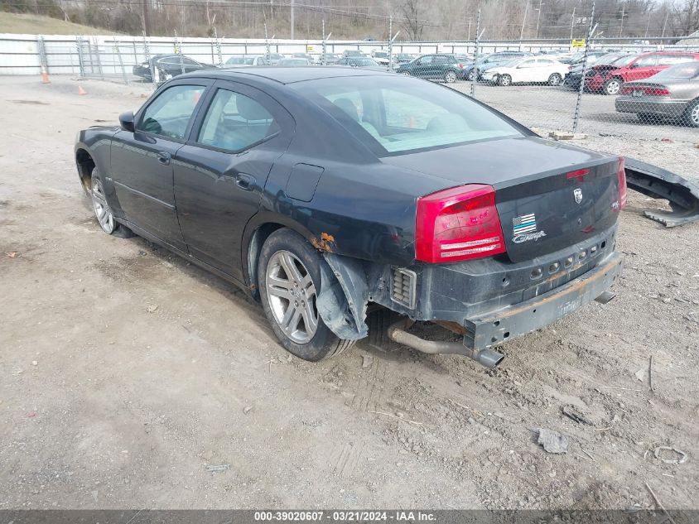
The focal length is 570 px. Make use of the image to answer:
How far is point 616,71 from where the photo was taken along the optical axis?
19991 mm

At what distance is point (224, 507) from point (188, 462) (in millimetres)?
367

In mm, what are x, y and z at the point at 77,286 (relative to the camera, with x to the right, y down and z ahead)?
(-2216, 202, 4631)

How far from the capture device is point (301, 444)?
2.80 m

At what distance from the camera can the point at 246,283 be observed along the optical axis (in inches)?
151

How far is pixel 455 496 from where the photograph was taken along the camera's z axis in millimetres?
2453

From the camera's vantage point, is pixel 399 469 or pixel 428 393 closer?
pixel 399 469

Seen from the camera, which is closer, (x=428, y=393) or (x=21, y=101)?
(x=428, y=393)

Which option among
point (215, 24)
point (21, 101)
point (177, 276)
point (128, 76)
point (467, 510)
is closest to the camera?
point (467, 510)

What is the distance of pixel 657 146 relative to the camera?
34.3 ft

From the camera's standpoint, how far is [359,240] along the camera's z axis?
2.82 meters

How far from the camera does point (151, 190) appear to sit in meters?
4.51

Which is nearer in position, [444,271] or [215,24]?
[444,271]

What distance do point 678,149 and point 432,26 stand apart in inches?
2176

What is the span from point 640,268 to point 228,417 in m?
3.68

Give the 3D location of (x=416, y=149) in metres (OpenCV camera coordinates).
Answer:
(0.38, -0.63, 3.18)

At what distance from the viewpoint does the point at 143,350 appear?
367 centimetres

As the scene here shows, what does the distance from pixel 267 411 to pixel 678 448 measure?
2034 mm

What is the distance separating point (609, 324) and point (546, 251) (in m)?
1.38

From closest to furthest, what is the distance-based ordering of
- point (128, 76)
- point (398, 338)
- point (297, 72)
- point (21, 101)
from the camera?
point (398, 338), point (297, 72), point (21, 101), point (128, 76)

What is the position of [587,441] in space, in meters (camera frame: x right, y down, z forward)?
(1.16, 0.88, 2.78)

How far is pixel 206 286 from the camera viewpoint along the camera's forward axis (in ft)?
15.2

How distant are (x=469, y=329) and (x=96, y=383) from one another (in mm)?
2160
